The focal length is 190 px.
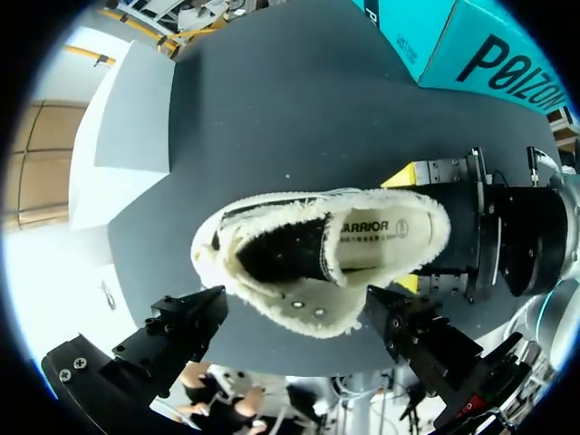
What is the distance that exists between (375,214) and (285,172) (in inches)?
4.19

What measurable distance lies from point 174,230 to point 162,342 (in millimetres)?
264

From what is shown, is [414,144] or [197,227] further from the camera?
[197,227]

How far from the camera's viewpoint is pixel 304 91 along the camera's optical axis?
195 millimetres

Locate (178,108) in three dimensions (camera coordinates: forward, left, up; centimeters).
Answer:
(24.9, 20.5, 20.3)

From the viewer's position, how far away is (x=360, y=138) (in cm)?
18.5

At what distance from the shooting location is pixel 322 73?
0.19 meters

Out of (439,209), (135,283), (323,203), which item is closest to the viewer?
(323,203)

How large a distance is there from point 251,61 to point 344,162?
218 millimetres

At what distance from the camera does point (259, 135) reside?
8.46 inches

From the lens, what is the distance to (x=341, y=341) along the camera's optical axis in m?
0.21

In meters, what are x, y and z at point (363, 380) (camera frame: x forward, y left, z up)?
(0.696, -0.359, -0.819)

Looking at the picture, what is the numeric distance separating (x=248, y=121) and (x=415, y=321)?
25.5cm

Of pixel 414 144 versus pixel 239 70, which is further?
pixel 239 70

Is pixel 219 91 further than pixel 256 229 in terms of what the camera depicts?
Yes

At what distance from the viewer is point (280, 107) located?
0.20 metres

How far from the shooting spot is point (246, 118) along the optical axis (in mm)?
218

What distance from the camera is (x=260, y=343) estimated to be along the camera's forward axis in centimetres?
24.0

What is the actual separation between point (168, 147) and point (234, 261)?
25.6 cm

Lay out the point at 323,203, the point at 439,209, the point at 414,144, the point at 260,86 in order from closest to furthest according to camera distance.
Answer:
the point at 323,203 → the point at 439,209 → the point at 414,144 → the point at 260,86

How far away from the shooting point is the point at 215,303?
85 millimetres

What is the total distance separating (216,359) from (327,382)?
0.76 meters

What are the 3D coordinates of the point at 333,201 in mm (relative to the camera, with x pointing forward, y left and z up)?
(111, -22, 12)
